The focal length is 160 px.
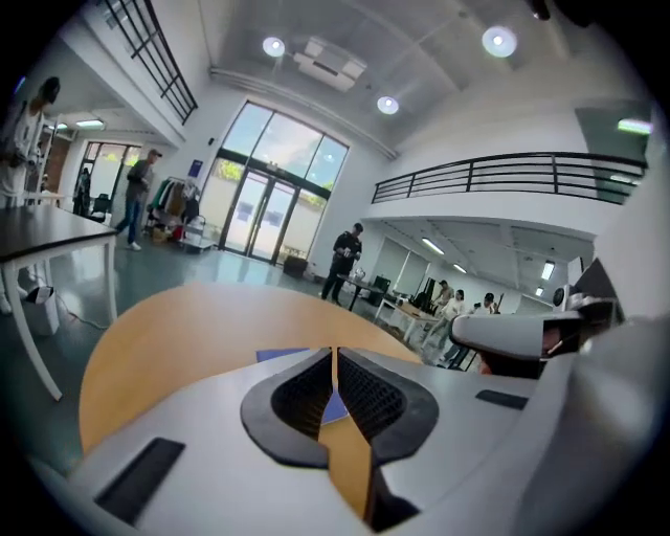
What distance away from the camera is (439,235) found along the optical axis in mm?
3478

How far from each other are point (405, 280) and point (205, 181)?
275.07 inches

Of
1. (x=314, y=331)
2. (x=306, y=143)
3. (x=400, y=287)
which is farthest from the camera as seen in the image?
(x=400, y=287)

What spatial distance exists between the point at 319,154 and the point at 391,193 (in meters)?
2.204

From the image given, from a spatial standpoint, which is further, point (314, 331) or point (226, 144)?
point (226, 144)

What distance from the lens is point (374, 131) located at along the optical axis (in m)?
3.555

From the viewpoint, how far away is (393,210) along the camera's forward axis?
3.302 metres

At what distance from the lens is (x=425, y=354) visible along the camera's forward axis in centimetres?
253.3

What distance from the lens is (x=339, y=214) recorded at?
4203 mm

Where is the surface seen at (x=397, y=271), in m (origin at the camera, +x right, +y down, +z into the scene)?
(2.340, -0.034, 5.527)

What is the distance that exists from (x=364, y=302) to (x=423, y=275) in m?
3.181

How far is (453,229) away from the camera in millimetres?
2810

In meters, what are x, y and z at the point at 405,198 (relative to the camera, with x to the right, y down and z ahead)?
(1.546, -1.587, 3.017)

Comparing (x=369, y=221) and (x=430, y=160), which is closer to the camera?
(x=430, y=160)

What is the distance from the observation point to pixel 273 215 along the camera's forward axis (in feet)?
12.552

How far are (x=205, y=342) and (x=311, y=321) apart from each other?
0.345 meters

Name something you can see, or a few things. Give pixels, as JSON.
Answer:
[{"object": "notebook", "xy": [280, 356]}]

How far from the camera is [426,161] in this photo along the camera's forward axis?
2.798m
